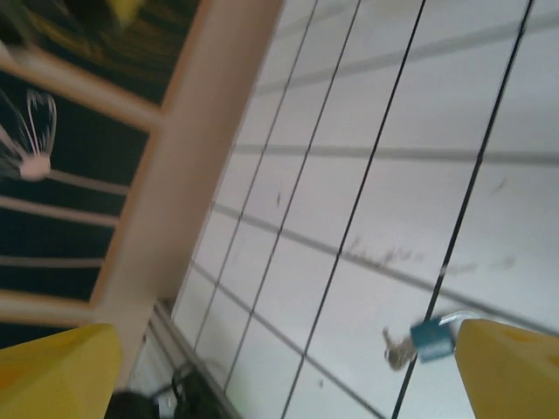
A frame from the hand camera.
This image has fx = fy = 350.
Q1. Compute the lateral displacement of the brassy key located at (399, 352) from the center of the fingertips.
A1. right 8.5 centimetres

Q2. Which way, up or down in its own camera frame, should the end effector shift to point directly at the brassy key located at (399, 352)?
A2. down

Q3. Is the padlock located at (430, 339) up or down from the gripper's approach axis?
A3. down

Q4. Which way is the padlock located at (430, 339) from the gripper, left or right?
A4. right

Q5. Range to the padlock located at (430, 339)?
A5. 22.9 centimetres

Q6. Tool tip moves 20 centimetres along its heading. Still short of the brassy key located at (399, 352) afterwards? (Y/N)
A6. N

